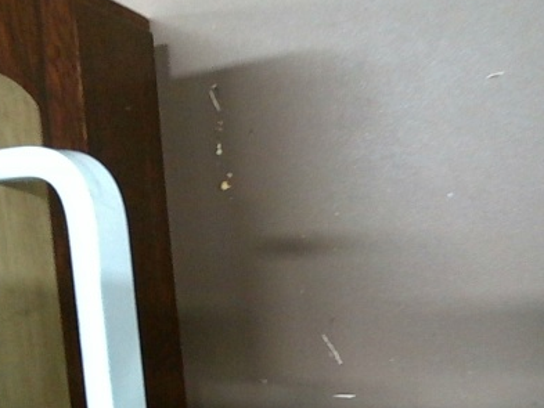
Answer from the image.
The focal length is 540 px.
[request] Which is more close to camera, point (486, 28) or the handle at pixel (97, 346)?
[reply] I'd say the handle at pixel (97, 346).
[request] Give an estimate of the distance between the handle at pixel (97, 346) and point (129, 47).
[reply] Around 181 mm, point to point.
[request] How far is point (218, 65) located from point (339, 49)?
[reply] Somewhere around 65 mm.
